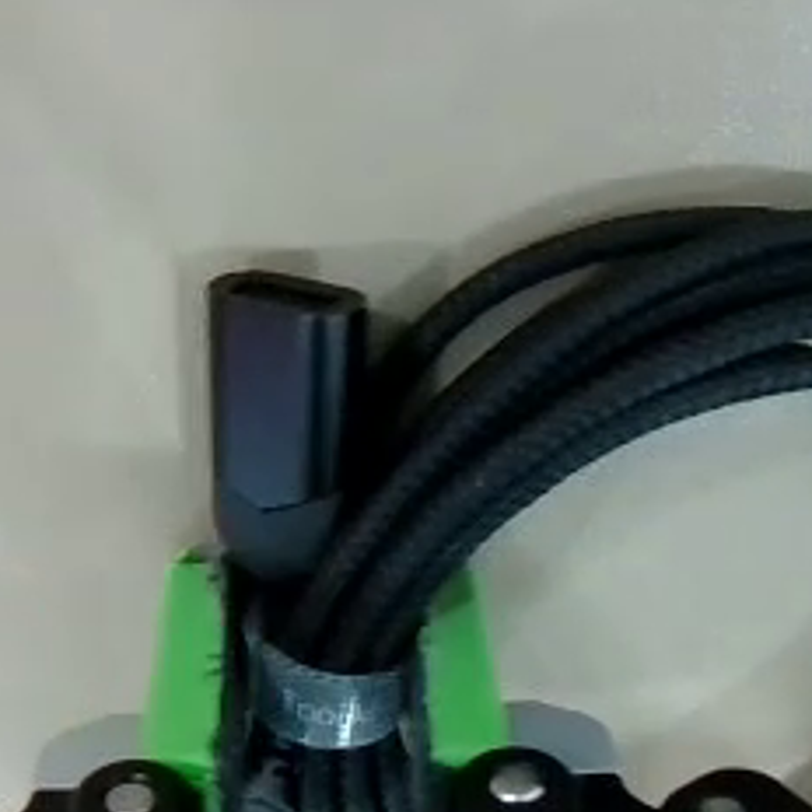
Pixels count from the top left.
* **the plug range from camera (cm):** 12.7
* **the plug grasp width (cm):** 1.4
